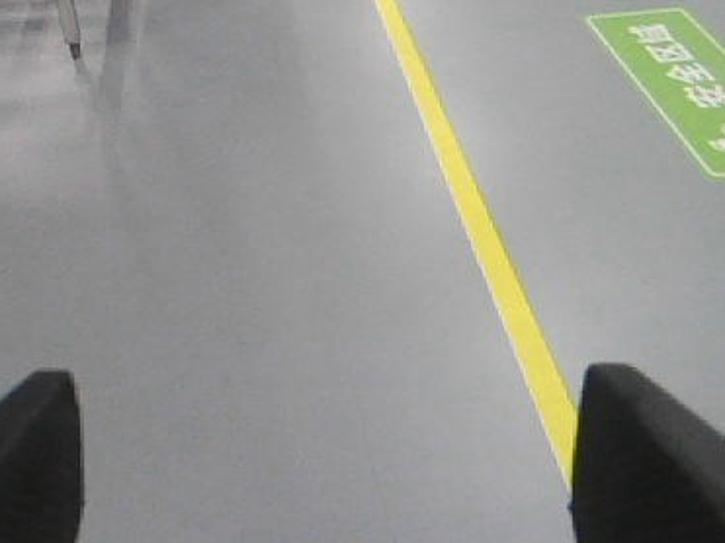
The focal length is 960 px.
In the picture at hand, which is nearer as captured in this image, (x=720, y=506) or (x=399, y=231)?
(x=720, y=506)

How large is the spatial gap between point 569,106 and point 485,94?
0.19 metres

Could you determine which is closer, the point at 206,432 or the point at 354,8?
the point at 206,432

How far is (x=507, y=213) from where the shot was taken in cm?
181.5

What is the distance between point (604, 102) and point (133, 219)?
1058 mm

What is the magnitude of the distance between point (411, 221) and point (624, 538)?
1.70 m

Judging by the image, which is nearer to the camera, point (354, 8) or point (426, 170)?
point (426, 170)

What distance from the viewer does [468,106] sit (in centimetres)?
212.9

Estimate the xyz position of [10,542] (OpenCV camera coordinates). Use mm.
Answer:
(-34, 26, 95)

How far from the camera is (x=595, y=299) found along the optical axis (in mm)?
1628

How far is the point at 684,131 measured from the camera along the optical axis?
2.04 metres

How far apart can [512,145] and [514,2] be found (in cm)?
72.1

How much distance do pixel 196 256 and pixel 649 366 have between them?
2.570ft

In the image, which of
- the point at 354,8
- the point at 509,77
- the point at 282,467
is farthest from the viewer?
the point at 354,8

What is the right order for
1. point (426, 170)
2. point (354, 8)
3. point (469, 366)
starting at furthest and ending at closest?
point (354, 8), point (426, 170), point (469, 366)

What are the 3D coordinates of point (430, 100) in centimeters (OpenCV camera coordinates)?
(15.4, -38.5, 215.6)

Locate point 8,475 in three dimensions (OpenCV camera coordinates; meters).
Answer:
(-0.034, 0.019, 0.093)

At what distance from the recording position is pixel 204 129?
6.794ft

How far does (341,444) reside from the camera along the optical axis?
1.39 m

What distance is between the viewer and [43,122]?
6.904ft

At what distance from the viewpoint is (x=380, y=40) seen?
239.4cm

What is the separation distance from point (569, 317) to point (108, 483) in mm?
758

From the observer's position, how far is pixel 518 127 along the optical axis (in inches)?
81.02
